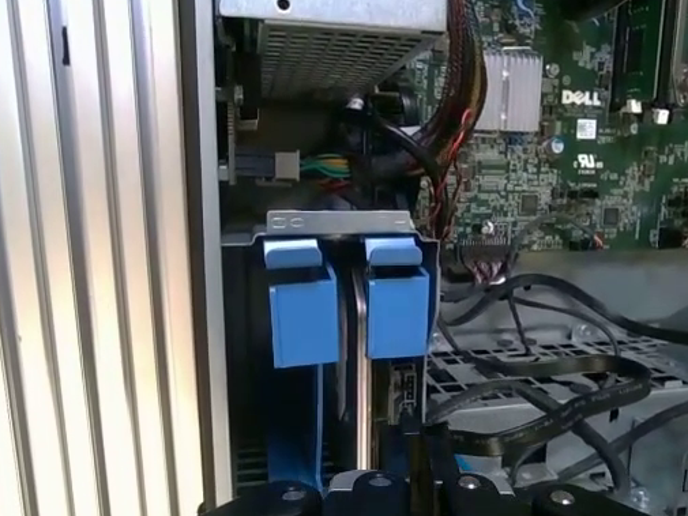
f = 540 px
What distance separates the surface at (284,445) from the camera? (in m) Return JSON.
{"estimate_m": 0.230}
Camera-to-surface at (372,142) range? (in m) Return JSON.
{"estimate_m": 0.252}
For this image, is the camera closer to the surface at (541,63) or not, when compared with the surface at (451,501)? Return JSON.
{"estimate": false}
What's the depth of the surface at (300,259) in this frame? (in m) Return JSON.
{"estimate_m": 0.157}
